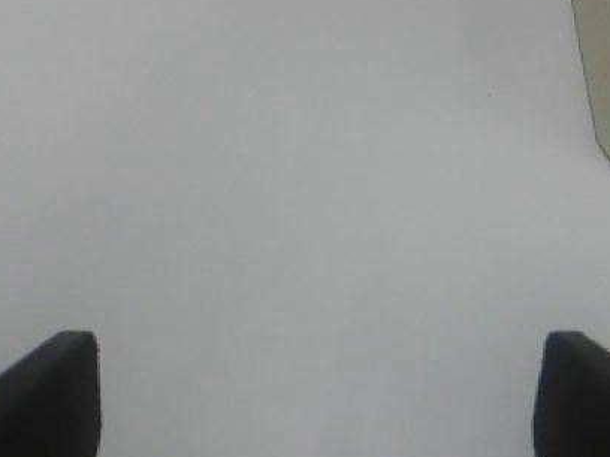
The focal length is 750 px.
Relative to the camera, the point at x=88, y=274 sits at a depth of 14.3 inches.
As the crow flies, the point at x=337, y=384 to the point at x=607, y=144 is 8.8 inches.
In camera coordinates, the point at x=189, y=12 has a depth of 18.1 inches.
